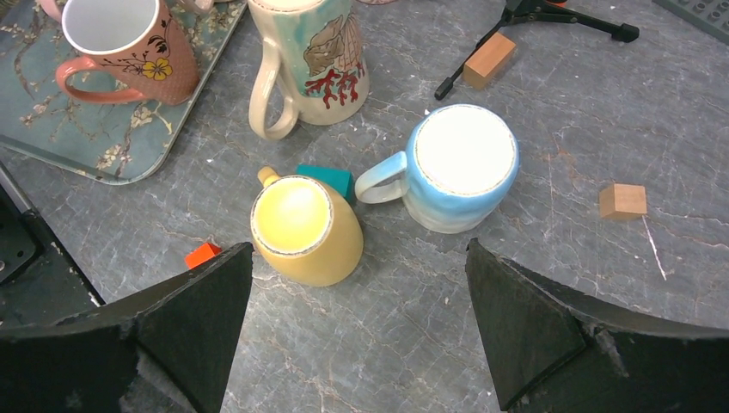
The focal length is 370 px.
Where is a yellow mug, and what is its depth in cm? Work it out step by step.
Position in the image: (304, 224)
Edges: (292, 279), (318, 181)
Size in pixels = sqrt((318 - 292)^2 + (279 - 181)^2) = 101 px
Physical size: about 7.2 cm
Depth = focal length * physical size / size in pixels = 370 * 7.2 / 101 = 26.4 cm
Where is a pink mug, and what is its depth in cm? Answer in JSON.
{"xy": [140, 52], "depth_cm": 30.1}
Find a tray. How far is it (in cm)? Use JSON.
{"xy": [107, 141], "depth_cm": 38.8}
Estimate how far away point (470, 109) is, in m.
0.274
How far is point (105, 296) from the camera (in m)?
0.347
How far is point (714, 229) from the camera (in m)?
0.323
